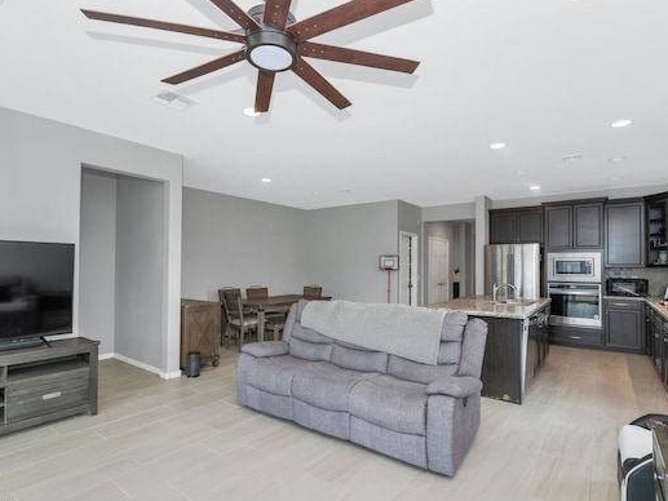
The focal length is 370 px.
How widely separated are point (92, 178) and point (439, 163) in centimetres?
475

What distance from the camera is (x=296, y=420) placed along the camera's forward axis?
10.0 ft

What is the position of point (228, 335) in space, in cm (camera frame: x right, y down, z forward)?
(-172, 138, 598)

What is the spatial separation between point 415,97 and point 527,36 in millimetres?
918

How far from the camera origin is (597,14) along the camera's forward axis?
196cm

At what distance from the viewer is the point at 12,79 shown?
273 centimetres

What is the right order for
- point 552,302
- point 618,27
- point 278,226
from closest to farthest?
point 618,27
point 552,302
point 278,226

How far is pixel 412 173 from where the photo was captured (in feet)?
17.3

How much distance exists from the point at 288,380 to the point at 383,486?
3.74ft

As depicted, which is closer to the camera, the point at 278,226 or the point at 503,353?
the point at 503,353

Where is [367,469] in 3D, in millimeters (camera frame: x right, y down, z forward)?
(229, 1488, 2475)

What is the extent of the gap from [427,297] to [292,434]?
565 cm

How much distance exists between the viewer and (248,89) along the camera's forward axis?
112 inches

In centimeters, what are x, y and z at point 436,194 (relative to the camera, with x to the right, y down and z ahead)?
(186, -102, 676)

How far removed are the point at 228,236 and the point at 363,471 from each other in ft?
16.7

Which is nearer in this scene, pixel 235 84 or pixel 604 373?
pixel 235 84

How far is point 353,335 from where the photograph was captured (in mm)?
3351

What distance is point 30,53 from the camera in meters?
2.40

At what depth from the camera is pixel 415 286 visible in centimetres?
778

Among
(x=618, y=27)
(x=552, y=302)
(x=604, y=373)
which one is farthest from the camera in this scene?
(x=552, y=302)

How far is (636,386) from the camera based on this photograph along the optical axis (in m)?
4.13

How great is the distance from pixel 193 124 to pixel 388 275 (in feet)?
15.3

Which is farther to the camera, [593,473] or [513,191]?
[513,191]
